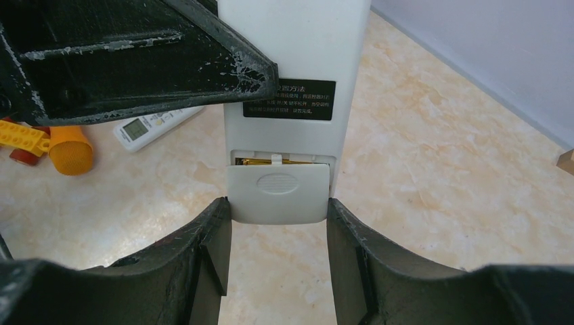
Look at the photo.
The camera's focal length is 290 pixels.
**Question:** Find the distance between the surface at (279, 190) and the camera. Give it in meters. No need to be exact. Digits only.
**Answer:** 0.14

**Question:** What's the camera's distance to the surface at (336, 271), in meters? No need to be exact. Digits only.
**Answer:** 0.11

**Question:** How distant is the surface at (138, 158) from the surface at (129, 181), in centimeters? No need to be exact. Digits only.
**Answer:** 4

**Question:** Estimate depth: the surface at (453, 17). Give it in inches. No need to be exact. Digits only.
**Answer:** 20

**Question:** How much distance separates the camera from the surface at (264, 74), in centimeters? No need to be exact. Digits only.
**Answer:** 10

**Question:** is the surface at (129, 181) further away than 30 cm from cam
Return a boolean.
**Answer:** True

